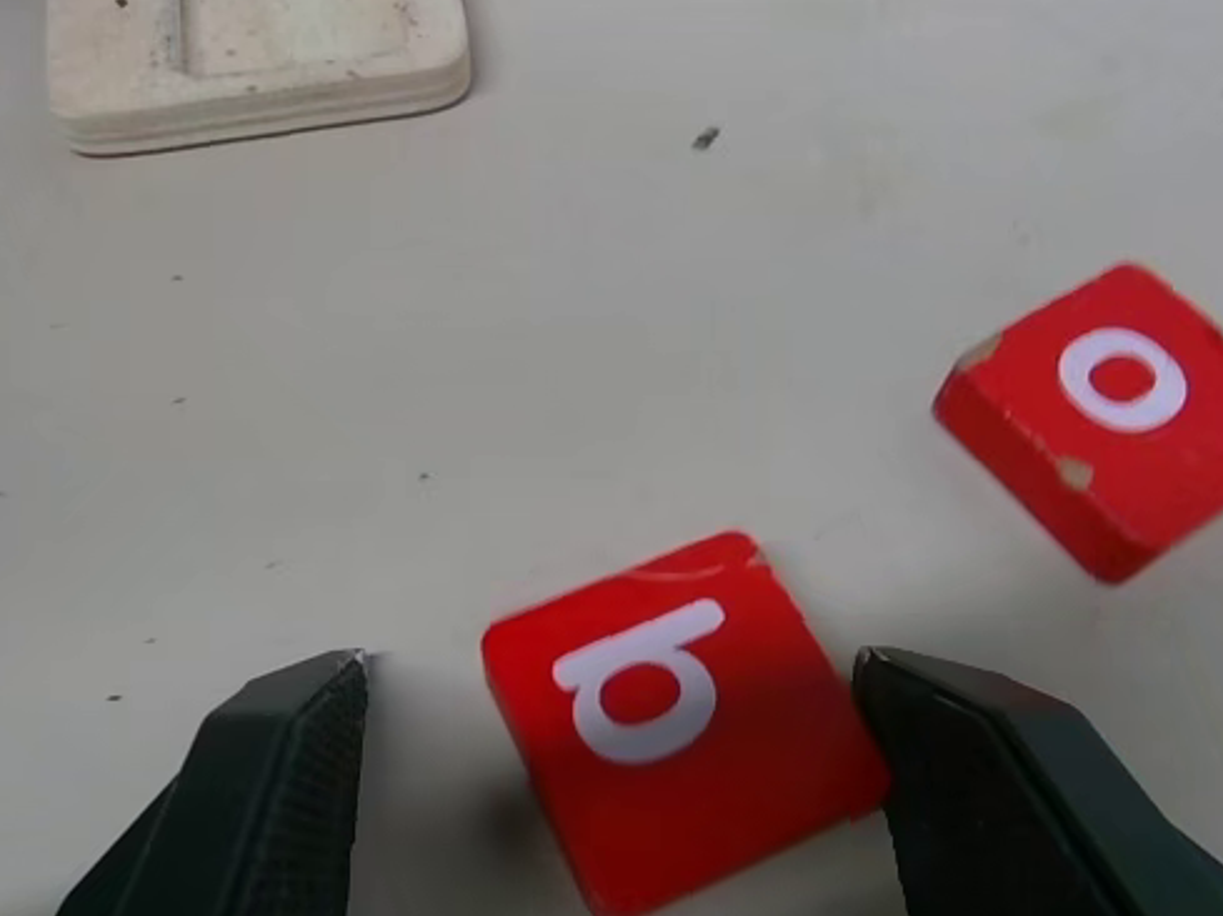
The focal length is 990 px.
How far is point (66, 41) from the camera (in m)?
0.147
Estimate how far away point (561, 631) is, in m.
0.103
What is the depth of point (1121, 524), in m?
0.106
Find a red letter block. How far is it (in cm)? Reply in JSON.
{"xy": [1111, 406], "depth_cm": 11.2}
